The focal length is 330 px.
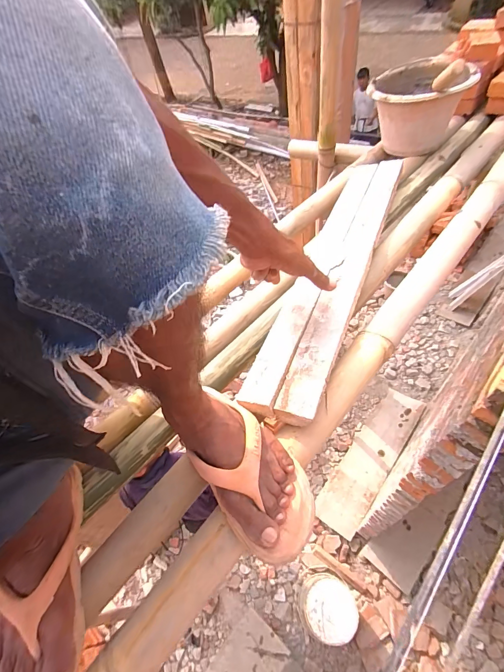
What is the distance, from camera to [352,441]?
237.6 centimetres

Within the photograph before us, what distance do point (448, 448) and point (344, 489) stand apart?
1.625 meters

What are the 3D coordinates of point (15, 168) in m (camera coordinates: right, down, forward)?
(-0.068, -0.048, 0.094)

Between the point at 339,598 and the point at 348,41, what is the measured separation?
8.102ft

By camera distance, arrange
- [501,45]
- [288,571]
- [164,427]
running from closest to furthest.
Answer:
[164,427] → [501,45] → [288,571]

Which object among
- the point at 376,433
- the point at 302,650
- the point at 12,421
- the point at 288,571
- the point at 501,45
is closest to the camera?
the point at 12,421

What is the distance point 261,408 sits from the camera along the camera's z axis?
1.529 feet

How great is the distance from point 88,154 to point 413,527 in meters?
2.391

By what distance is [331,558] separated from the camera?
1.955 meters

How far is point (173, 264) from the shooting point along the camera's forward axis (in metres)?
0.126

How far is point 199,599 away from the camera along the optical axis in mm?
371

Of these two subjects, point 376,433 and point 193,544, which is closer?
point 193,544

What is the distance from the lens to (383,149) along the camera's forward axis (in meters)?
0.918

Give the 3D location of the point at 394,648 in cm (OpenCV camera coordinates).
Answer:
(74.9, 164.5, 172.6)

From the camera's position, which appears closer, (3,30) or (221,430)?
(3,30)

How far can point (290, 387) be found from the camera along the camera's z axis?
470mm

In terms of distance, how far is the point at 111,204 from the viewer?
0.107 meters

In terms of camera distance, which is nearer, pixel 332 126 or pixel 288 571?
pixel 332 126

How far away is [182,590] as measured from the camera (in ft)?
1.228

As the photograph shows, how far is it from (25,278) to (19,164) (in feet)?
0.141

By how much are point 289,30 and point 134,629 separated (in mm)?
1676

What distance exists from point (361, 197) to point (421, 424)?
6.712 ft

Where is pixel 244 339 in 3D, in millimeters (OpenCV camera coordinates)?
(-15, 6, 613)
